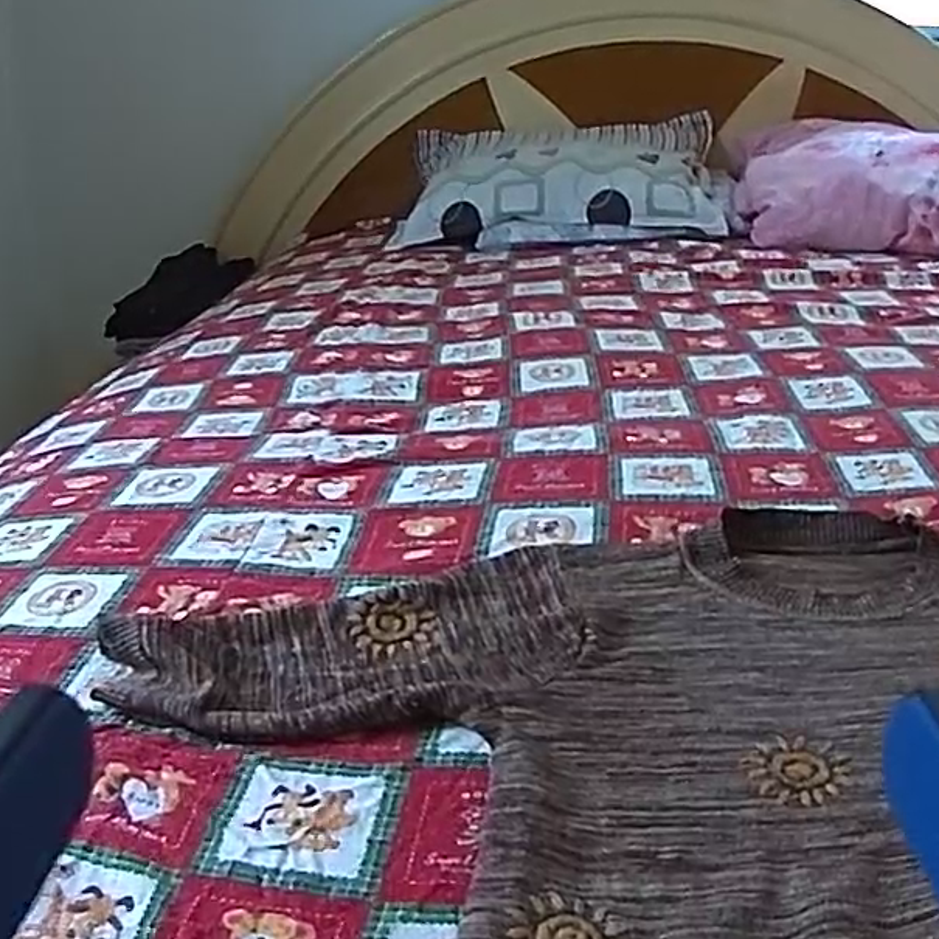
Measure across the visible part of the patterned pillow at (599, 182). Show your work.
Real size ~ 56.7 cm
Edge pixels: (418, 193), (717, 175)
Apparent size = sqrt((717 - 418)**2 + (193 - 175)**2) = 300 px
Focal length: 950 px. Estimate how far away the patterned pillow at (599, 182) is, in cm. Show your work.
Distance = focal length * real size / apparent size = 950 * 56.7 / 300 = 179.6 cm
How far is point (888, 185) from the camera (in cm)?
149.6
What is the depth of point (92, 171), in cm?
209.3
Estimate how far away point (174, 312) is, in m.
1.809
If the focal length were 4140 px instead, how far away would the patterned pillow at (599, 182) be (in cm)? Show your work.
Distance = focal length * real size / apparent size = 4140 * 56.7 / 300 = 782.5 cm
